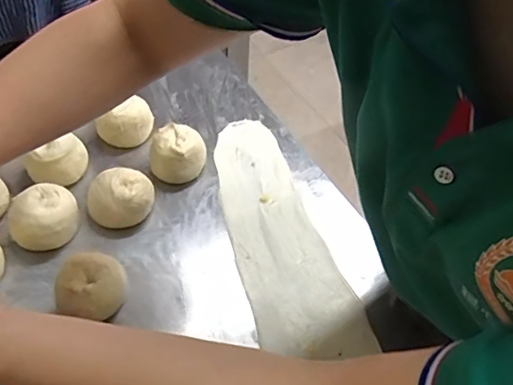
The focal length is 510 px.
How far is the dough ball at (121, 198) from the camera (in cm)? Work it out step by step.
Edge pixels: (87, 197), (154, 197)
Real span: about 7.7 cm
Apparent span = 154 - 87 = 67 px
Depth = focal length * real span / apparent span = 510 * 7.7 / 67 = 58.6 cm
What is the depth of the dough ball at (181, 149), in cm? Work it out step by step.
Edge pixels: (178, 123), (178, 184)
Real span: about 7.5 cm
Apparent span = 184 - 123 = 61 px
Depth = focal length * real span / apparent span = 510 * 7.5 / 61 = 62.7 cm
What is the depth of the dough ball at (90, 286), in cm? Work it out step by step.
Edge pixels: (54, 286), (126, 286)
Real span: about 7.0 cm
Apparent span = 126 - 54 = 72 px
Depth = focal length * real span / apparent span = 510 * 7.0 / 72 = 49.6 cm
